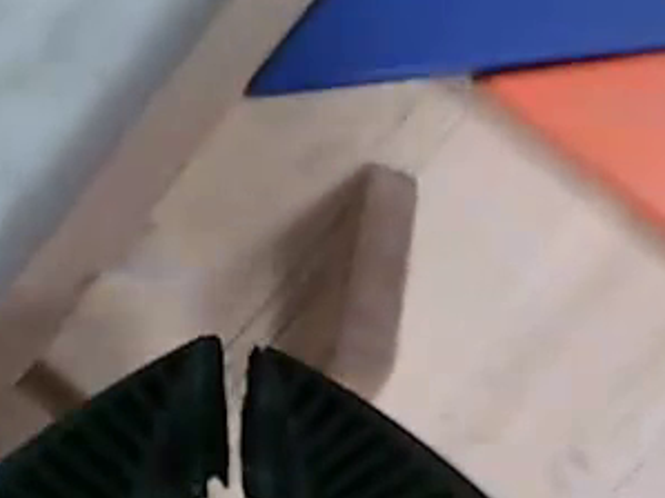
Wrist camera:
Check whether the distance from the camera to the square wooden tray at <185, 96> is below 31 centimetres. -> yes
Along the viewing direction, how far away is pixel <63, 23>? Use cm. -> 15.3 centimetres
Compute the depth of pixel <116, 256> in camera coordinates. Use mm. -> 151 millimetres
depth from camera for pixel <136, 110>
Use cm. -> 15.4 centimetres
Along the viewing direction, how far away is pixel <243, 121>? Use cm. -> 15.4 centimetres
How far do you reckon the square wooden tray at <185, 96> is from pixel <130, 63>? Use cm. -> 1.2 centimetres
